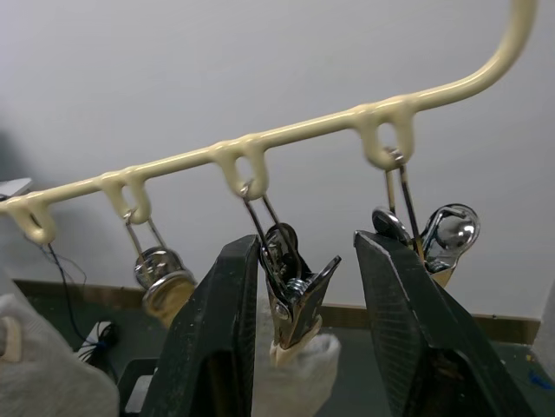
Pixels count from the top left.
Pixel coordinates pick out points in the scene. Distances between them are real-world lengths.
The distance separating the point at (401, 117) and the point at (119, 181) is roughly 12.5 centimeters.
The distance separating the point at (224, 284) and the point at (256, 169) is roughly 7.6 centimeters.
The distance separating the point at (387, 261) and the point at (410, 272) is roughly 0.7 centimeters.
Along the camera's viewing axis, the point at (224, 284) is 7.6 centimeters out.
